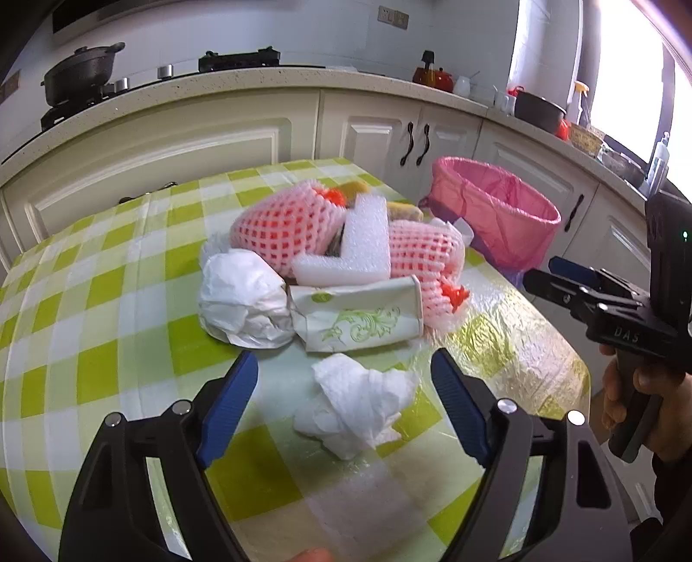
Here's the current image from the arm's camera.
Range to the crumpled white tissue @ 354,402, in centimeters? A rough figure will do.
The depth is 13 centimeters.
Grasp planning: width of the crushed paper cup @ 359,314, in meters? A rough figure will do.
I'd put it at 0.05 meters.
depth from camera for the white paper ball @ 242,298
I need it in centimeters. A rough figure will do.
About 15 centimeters.
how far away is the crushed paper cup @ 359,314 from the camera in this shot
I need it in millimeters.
191 millimeters, roughly.
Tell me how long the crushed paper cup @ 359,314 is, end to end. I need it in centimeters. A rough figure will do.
9 centimeters.
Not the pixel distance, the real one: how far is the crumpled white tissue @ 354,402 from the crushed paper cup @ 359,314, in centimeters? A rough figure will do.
About 7 centimeters apart.
